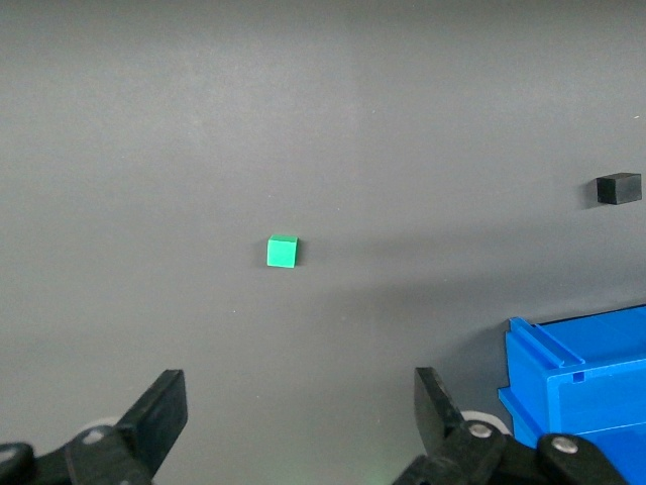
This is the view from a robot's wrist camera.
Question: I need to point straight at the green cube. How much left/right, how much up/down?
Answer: Left 5.2 centimeters and up 2.9 centimeters

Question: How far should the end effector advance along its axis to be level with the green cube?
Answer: 37.3 centimeters

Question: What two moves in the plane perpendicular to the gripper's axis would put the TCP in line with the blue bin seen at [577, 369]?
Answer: Right 29.7 centimeters and down 10.2 centimeters

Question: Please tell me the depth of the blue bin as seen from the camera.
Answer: 44.3 centimeters

